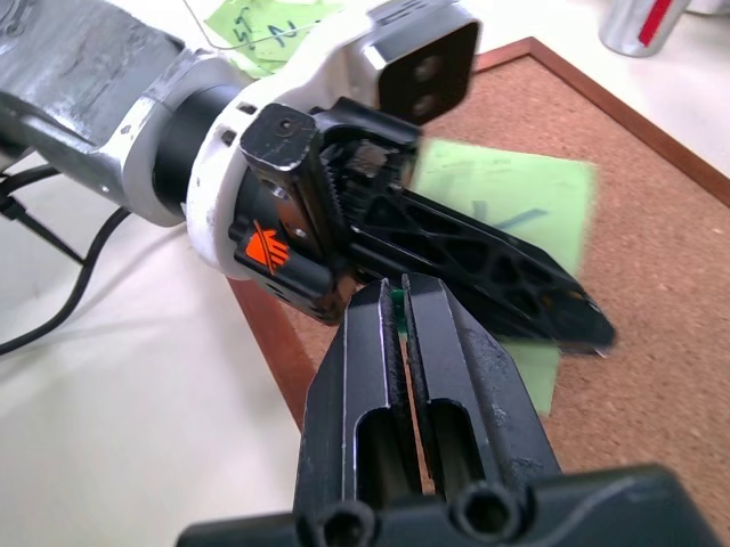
So how much further back is the surface at column 580, row 71 than the green note seen at column 501, row 199, then?
1. 20 inches
2. 7 inches
3. 12 inches
2
Hey, which is nearer the camera, the surface at column 185, row 169 or the surface at column 25, row 522?
1. the surface at column 185, row 169
2. the surface at column 25, row 522
1
depth of the surface at column 18, row 290
1. 9 inches
2. 2 inches
3. 4 inches
4. 6 inches
1
Checking: how far is the surface at column 18, row 290 from the green note seen at column 501, row 199?
1. 58 inches
2. 32 inches
3. 18 inches
4. 10 inches
4
